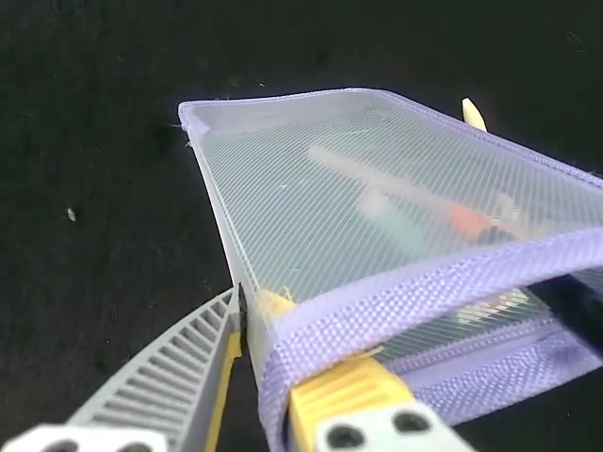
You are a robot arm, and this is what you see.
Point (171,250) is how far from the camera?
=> 26.6 centimeters
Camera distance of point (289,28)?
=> 27.5 centimeters
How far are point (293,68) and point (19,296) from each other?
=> 21.7 centimeters
